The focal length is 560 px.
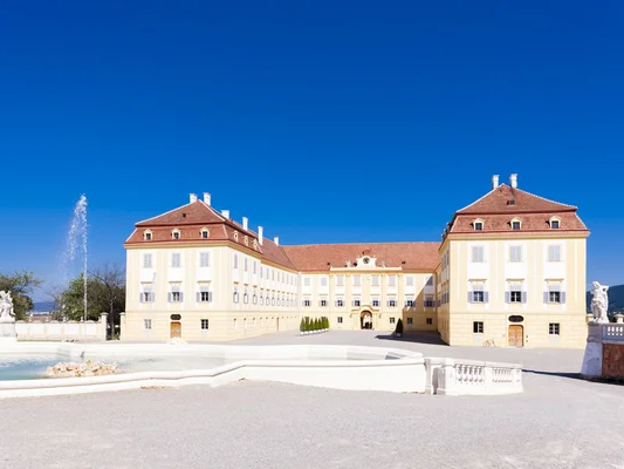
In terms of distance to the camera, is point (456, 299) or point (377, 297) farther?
point (377, 297)

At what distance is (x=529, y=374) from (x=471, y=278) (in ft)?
55.3

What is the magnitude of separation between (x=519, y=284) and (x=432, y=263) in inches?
1066

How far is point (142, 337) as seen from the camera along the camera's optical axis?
44204mm

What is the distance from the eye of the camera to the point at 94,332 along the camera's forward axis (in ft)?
136

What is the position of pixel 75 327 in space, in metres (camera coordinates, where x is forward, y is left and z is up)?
(40.91, 17.39, -6.84)

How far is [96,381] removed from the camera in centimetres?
1187

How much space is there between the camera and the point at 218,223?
44094mm

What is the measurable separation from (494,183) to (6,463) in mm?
42663

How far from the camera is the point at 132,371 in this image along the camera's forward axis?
16937mm

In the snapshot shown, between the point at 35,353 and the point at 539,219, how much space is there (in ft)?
104

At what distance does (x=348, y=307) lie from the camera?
66.0 m

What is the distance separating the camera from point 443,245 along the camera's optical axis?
47.5 meters

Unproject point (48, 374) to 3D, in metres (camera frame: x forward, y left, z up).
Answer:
(15.85, 7.51, -3.99)

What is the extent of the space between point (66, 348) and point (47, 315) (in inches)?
2099

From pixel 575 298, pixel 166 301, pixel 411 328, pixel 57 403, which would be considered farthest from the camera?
pixel 411 328

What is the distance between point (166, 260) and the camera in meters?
44.9

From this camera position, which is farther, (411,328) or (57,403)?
(411,328)

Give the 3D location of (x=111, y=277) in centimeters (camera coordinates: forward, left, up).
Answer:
(5798, 2084, -445)

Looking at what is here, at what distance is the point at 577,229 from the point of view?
123 feet

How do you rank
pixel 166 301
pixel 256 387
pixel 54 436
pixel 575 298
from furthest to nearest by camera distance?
1. pixel 166 301
2. pixel 575 298
3. pixel 256 387
4. pixel 54 436

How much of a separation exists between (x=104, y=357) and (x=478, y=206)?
28382 millimetres

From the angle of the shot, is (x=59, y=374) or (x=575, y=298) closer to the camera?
(x=59, y=374)
